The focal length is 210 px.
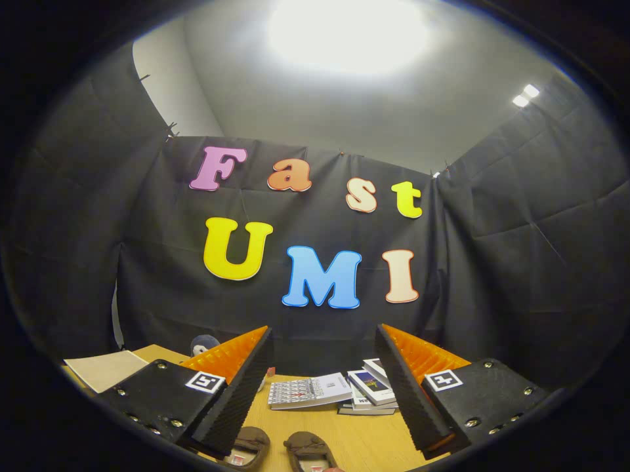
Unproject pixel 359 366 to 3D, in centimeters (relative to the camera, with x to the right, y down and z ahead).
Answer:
(20.5, 70.1, 82.2)

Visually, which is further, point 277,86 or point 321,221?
point 277,86

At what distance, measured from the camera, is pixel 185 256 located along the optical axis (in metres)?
0.89

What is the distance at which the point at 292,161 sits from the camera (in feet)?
3.80

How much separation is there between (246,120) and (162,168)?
69.99 inches

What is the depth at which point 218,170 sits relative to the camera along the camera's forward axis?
3.485 ft

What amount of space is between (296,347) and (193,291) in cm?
55.5

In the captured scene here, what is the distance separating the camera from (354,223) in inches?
42.38

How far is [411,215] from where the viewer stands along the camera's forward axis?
113.1 centimetres

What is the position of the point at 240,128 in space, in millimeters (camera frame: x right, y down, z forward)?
(-993, -1633, 2385)

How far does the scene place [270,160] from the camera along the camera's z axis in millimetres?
1148

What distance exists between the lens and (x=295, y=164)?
3.779 feet

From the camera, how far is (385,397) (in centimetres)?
38.3

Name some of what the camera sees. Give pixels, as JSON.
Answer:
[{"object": "wooden table", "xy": [359, 446]}]

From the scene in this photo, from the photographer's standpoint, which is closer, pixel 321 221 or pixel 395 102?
pixel 321 221

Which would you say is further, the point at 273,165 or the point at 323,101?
the point at 323,101

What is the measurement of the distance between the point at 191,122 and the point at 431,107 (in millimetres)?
2505

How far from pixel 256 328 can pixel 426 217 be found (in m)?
1.12
